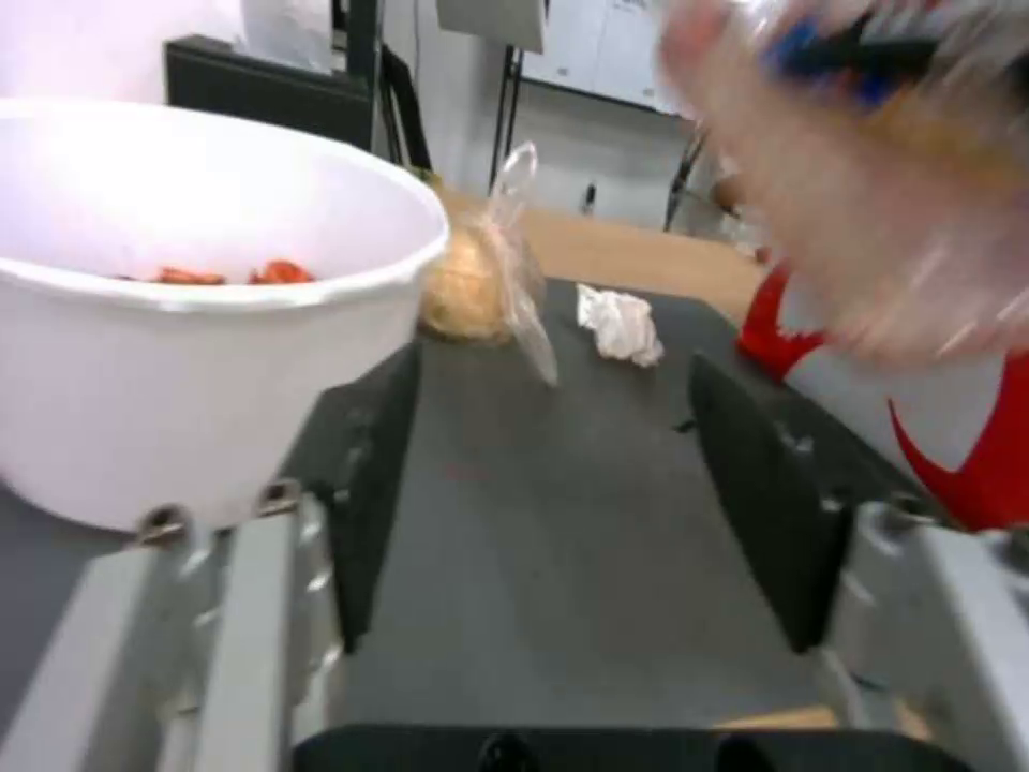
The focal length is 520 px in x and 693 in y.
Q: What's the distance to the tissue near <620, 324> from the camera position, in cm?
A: 42.2 centimetres.
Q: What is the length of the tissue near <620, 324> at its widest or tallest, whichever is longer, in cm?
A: 6.5 centimetres.
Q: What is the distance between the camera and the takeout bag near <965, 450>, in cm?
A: 33.6 centimetres.
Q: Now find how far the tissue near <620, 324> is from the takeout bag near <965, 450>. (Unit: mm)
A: 236 millimetres.
